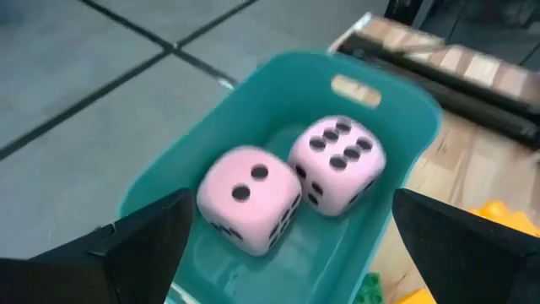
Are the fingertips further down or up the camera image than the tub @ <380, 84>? Down.
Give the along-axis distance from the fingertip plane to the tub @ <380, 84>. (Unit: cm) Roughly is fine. 21 cm.
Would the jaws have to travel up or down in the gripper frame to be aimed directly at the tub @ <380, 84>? Up.
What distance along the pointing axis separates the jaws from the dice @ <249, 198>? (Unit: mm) 120 mm.
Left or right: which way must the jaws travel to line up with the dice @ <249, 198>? Left.
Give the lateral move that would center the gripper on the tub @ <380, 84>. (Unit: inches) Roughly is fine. 4 in right.
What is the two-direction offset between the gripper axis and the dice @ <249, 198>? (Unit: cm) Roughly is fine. 3 cm left, 7 cm down.
